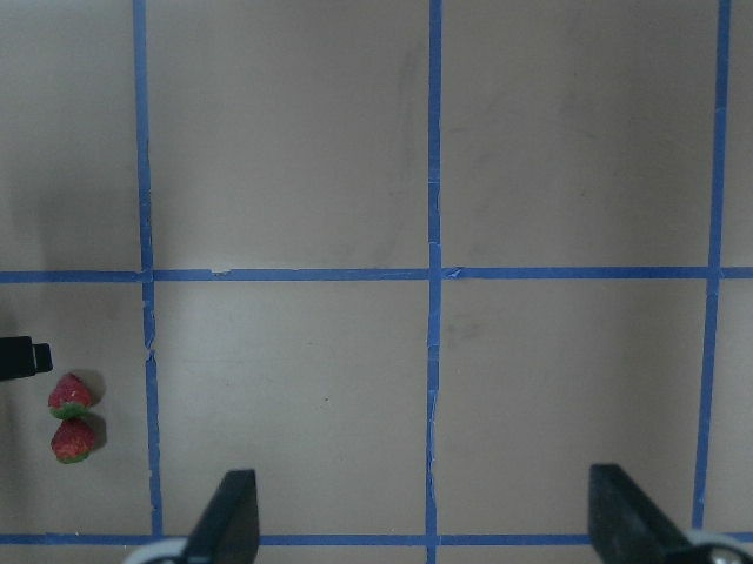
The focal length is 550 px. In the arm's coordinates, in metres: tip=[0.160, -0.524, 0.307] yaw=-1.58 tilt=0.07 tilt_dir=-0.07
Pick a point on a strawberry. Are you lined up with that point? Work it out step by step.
Strawberry: pixel (68, 400)
Going straight down, the gripper lands at: (395, 340)
Gap right in the image: about -0.271 m
Gap up in the image: about -0.039 m
Image right, in the arm's axes = (cos(yaw), sin(yaw)) = (cos(-1.58), sin(-1.58)) = (-0.009, -1.000)
Image up, in the arm's axes = (-sin(yaw), cos(yaw)) = (1.000, -0.009)
Move = gap right * image right + gap up * image up = -0.271 * (-0.009, -1.000) + (-0.039) * (1.000, -0.009) = (-0.037, 0.271) m
New position = tip + move = (0.160, -0.524) + (-0.037, 0.271) = (0.123, -0.253) m
Distance to move = sqrt((-0.037)^2 + 0.271^2) = 0.274 m
Lined up (within 0.02 m)? 0.274 >= 0.02, so no
